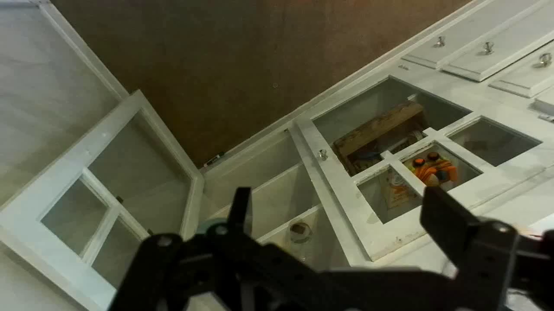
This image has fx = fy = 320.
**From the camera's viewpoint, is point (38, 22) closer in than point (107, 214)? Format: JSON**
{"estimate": false}

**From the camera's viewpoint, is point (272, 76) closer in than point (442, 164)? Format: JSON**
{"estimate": false}

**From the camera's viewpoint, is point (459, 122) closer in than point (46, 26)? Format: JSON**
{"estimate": true}

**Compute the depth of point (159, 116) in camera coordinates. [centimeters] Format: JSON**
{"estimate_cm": 143.3}

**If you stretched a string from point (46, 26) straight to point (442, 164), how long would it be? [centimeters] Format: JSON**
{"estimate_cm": 138.0}

